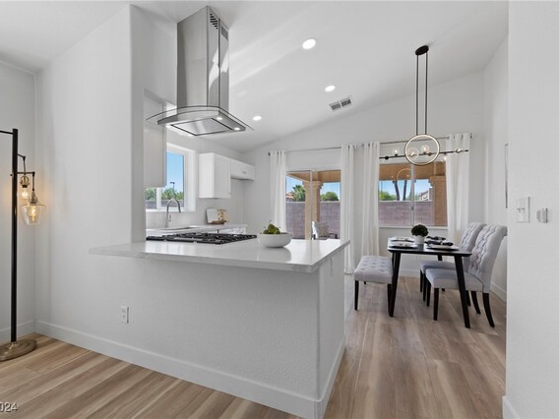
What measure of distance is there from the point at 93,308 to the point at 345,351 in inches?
81.9

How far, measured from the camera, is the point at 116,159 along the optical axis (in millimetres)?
2153

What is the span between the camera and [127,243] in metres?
2.07

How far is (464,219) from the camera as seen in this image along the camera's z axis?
15.1 feet

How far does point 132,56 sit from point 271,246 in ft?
5.70

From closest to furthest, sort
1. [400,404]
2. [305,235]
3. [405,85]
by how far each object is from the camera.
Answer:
[400,404] < [405,85] < [305,235]

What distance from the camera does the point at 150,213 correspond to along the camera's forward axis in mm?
3871

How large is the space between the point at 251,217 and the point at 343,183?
2.03 m

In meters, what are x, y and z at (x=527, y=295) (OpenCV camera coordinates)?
(1.15, 0.40, 1.34)

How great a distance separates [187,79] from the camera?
2.26 metres

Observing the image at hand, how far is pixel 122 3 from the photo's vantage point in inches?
81.2

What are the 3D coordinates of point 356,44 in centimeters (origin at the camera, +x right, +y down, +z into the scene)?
(84, -180, 312)

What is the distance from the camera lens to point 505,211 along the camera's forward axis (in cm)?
369

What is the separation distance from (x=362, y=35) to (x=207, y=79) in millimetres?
1834

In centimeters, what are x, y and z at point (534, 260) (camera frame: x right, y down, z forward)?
(113, 23, 128)

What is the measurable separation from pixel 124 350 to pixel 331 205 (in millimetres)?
4239

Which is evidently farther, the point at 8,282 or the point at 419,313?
the point at 419,313

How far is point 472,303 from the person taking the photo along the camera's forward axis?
344 centimetres

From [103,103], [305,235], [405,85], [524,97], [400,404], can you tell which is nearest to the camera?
[524,97]

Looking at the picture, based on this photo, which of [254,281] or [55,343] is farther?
[55,343]

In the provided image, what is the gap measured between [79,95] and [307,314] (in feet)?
8.27

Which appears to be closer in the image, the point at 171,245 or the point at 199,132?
the point at 171,245

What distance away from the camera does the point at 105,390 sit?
178 cm
